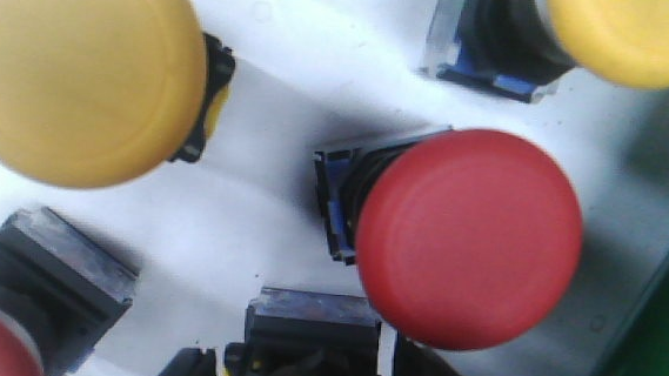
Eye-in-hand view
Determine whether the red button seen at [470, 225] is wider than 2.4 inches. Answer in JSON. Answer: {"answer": false}
